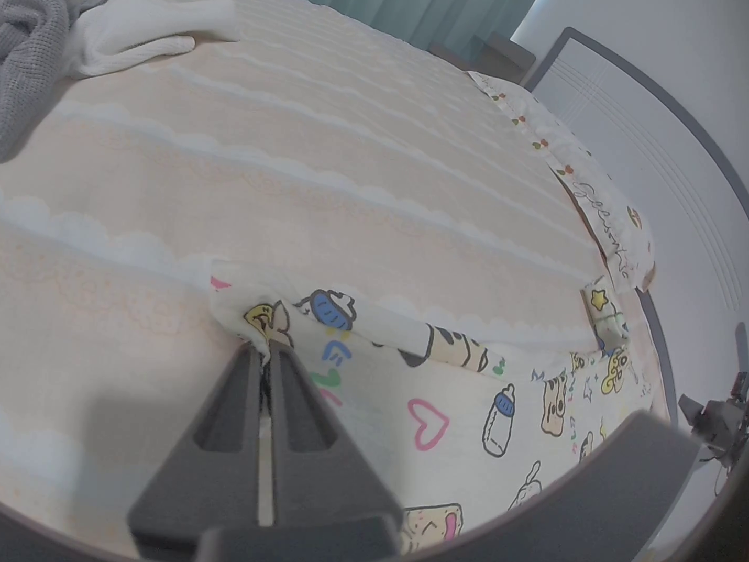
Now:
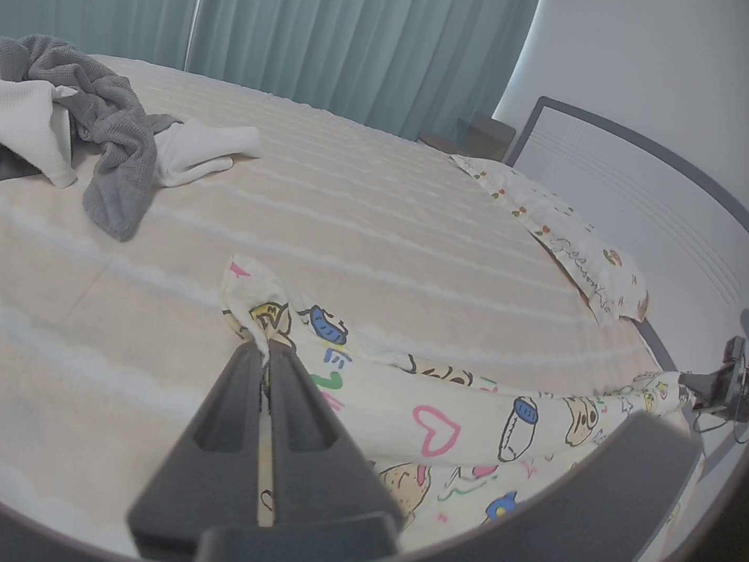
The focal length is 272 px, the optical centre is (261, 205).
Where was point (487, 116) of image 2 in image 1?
[505, 37]
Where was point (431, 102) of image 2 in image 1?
[446, 13]
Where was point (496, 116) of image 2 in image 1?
[515, 38]
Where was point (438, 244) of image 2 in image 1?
[468, 167]
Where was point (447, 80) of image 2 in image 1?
out of view
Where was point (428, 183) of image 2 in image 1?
[446, 94]
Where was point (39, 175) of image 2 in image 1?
out of view
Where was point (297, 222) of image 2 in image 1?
[283, 120]
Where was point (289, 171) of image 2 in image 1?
[277, 57]
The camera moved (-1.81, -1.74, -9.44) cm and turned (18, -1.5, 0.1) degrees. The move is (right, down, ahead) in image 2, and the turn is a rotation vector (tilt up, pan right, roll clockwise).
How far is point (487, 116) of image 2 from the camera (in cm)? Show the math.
Same point in image 1: (505, 37)
Lens distortion: too large to triangulate
Depth ≈ 118.4 cm
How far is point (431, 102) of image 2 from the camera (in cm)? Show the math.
Same point in image 1: (446, 13)
Lens distortion: too large to triangulate
Depth ≈ 125.9 cm
